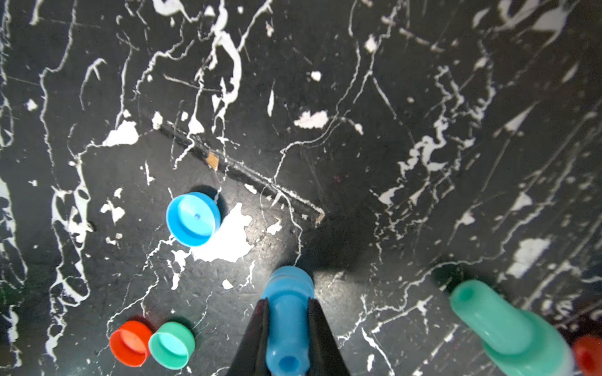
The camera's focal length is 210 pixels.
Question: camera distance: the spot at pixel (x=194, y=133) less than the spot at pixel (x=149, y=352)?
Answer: yes

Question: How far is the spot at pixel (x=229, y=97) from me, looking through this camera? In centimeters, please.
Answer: The distance between the lens and the spot at pixel (x=229, y=97) is 9.4 cm.

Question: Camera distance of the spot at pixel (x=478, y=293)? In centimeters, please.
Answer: The photo places the spot at pixel (x=478, y=293) at a depth of 8.7 cm.

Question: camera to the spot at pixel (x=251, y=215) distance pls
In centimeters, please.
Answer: The scene depth at the spot at pixel (x=251, y=215) is 10.6 cm.

